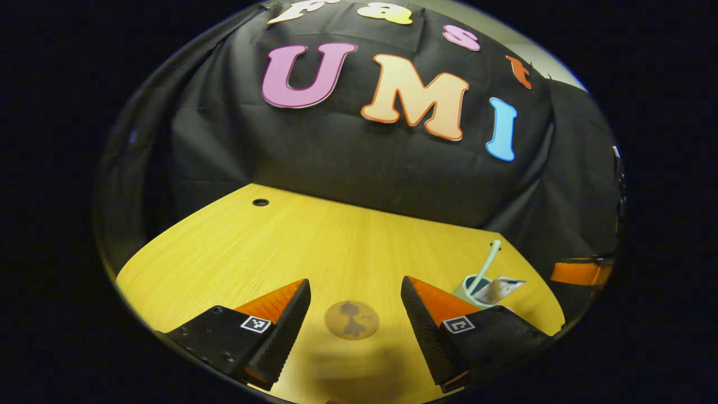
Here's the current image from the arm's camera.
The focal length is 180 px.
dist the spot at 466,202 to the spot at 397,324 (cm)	55
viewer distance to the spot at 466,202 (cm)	59
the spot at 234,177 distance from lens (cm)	57
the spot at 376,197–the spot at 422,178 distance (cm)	17
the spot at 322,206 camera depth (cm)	57
